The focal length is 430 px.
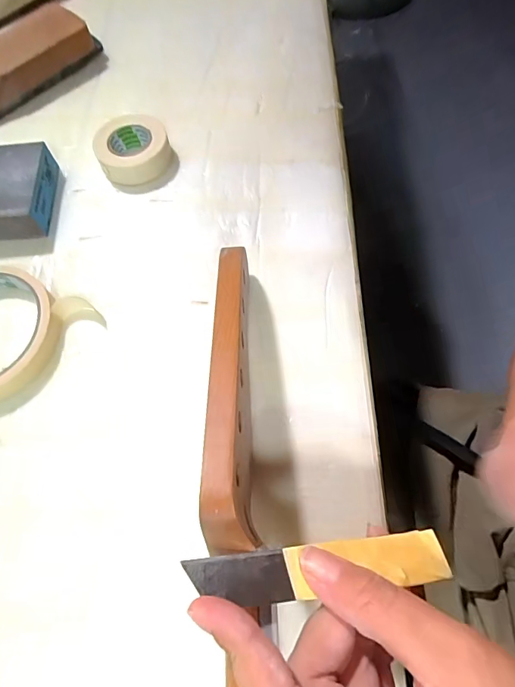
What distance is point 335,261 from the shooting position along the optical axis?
0.964ft

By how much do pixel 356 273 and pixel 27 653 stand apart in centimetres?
27.9

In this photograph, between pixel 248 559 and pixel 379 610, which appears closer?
pixel 379 610

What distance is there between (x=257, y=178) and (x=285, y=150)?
0.127 ft

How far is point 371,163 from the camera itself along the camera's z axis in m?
1.311

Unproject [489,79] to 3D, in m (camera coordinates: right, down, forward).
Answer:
(0.766, -0.871, 1.407)

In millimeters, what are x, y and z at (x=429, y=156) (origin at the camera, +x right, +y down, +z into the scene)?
(549, -595, 1358)

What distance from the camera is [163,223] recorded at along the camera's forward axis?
0.317 meters

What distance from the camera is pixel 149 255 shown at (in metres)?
0.308

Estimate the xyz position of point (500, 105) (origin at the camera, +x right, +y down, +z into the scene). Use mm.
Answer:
(789, -772, 1382)

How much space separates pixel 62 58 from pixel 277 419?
0.368 meters

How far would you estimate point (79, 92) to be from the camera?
0.377m

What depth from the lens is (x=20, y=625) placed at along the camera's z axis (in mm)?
212

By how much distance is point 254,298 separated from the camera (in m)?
0.286

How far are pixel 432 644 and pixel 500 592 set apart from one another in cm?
27.1

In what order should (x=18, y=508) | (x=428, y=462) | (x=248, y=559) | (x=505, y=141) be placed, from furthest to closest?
(x=505, y=141), (x=428, y=462), (x=18, y=508), (x=248, y=559)

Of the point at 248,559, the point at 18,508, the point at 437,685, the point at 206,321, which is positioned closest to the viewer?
the point at 437,685

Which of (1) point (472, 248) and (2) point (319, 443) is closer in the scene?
(2) point (319, 443)

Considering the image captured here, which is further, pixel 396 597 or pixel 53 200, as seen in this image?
pixel 53 200

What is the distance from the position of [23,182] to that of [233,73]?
0.200 metres

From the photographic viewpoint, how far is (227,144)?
334mm

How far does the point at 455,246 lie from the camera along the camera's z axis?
4.800 ft

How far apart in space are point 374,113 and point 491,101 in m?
0.420
